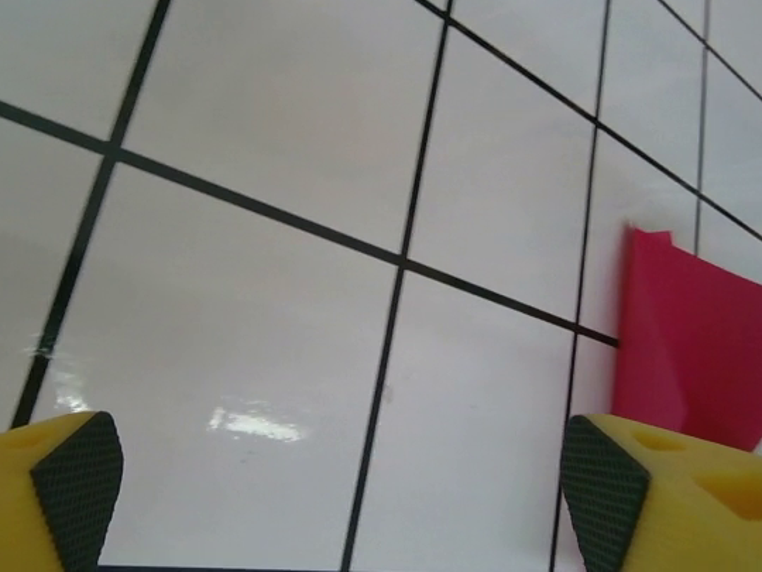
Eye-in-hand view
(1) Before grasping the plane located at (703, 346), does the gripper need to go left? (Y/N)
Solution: N
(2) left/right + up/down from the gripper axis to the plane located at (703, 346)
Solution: right by 0.18 metres, then down by 0.10 metres
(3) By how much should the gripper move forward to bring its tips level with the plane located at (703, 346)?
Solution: about 0.16 metres
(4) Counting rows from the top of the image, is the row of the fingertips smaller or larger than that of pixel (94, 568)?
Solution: smaller
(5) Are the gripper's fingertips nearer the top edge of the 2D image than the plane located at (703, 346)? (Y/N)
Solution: N
